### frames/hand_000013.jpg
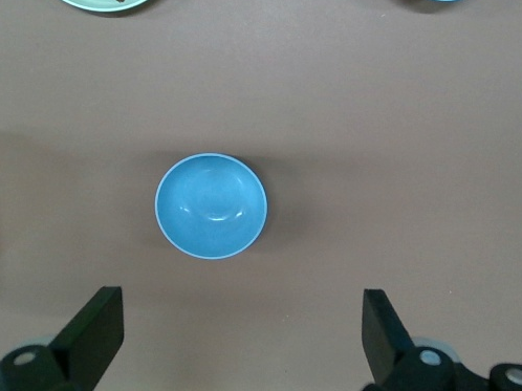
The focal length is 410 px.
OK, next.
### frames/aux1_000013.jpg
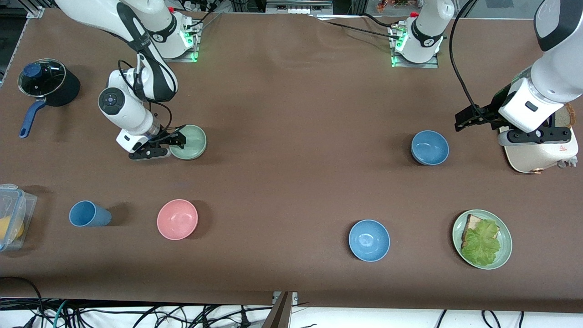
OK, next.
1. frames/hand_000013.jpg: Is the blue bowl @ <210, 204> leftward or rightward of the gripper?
left
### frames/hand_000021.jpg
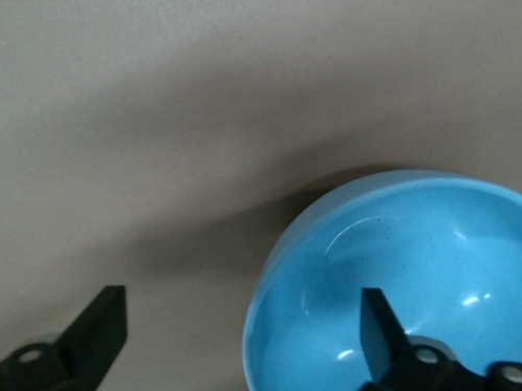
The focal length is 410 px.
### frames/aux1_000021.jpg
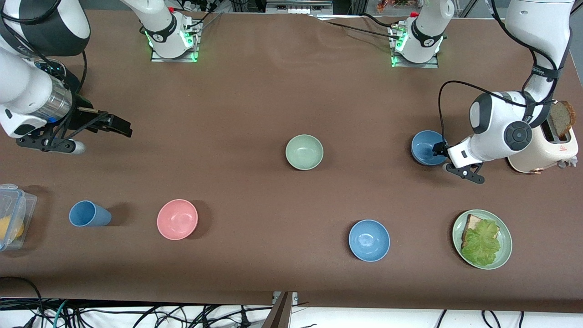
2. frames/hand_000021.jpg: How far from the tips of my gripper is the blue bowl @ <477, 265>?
10.9 cm
